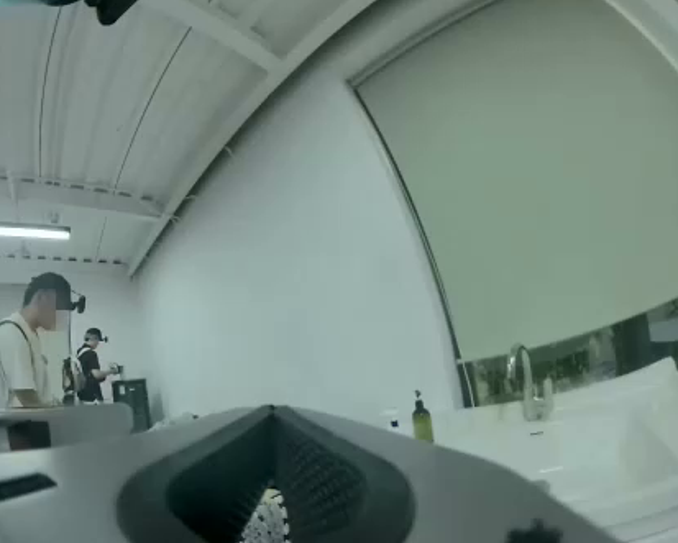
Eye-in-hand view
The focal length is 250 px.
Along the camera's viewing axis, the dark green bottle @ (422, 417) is 0.7 m out.
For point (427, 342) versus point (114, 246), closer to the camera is point (427, 342).
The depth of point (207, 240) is 1.8 m.
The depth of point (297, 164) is 1.3 m.
